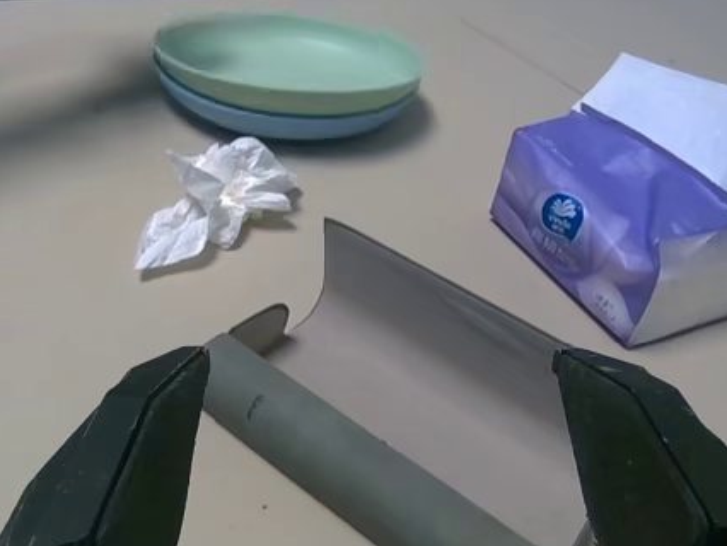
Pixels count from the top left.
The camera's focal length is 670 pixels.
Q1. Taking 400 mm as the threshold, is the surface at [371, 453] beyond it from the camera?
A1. no

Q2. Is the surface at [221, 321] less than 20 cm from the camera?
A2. no

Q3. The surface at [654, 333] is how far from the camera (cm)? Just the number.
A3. 33.1

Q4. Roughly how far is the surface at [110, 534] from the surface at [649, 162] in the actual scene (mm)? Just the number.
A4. 325

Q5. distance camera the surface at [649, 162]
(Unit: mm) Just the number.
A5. 341

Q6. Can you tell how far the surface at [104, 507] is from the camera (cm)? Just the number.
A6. 7.7

